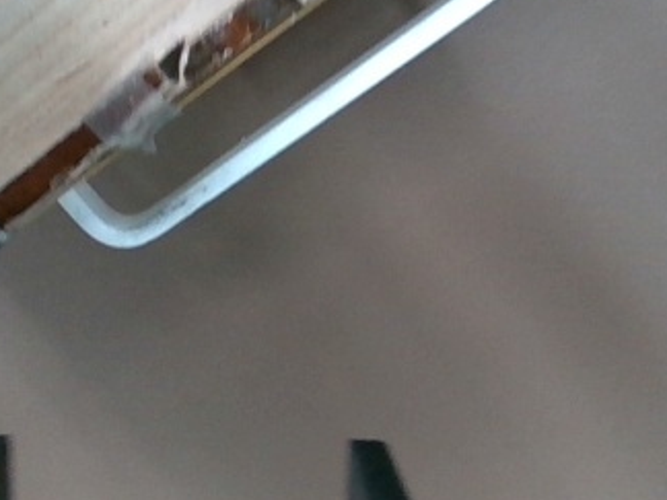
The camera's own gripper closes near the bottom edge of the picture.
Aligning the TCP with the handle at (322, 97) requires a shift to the right.
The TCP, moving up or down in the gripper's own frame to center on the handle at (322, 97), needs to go 79 millimeters up.
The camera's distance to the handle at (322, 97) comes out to 245 millimeters.
